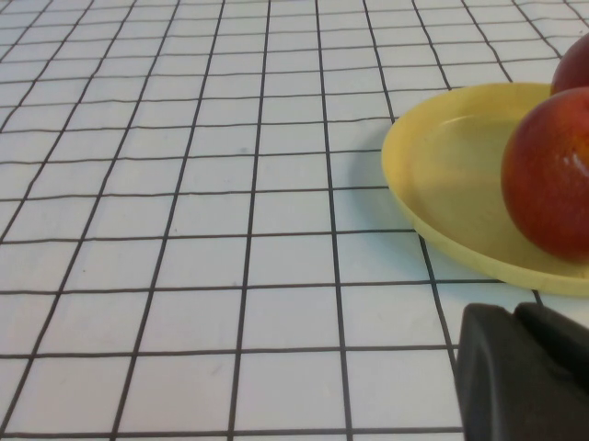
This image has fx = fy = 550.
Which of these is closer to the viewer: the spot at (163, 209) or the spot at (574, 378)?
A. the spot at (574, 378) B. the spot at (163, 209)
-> A
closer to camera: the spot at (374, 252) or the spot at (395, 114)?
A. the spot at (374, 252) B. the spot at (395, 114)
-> A
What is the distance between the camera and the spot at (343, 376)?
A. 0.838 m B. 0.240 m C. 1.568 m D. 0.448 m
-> B
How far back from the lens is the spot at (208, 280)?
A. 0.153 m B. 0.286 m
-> B
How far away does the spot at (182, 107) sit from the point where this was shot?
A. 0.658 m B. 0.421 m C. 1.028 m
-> B
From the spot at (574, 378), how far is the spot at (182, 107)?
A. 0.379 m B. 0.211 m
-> A
